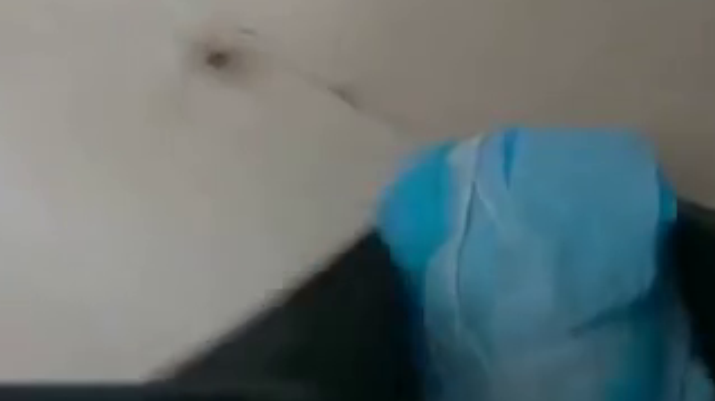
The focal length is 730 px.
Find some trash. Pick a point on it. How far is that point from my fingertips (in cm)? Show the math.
Where the fingertips would meet: pixel (534, 229), depth ≈ 10.9 cm
Trash: pixel (530, 211), depth ≈ 8.3 cm
Forward = object depth - fingertip depth = 8.3 - 10.9 = -2.6 cm
Right of the fingertips ≈ -0.3 cm
Down from the fingertips ≈ -0.6 cm
Total distance = √(forward² + right² + down²) = √((-2.6)² + (-0.3)² + (-0.6)²) = 2.7 cm
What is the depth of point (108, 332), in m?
0.11
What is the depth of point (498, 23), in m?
0.11
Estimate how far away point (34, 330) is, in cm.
10.8
